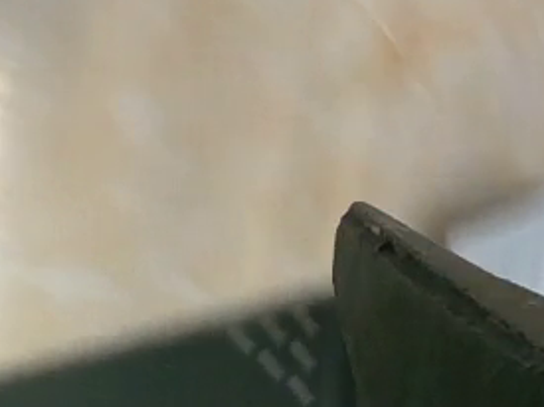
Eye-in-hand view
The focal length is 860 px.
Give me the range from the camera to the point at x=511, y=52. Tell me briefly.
Maybe 37.2 centimeters.
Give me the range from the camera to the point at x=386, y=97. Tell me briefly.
Maybe 33.4 centimeters.
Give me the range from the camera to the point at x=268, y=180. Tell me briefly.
Maybe 30.9 centimeters.
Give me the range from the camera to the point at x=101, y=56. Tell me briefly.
Maybe 25.3 centimeters.
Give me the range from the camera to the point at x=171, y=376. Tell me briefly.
Maybe 30.5 centimeters.
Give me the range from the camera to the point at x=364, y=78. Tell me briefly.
Maybe 32.4 centimeters.
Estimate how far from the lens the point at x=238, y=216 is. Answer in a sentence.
The point at x=238, y=216 sits about 30.5 centimeters away.
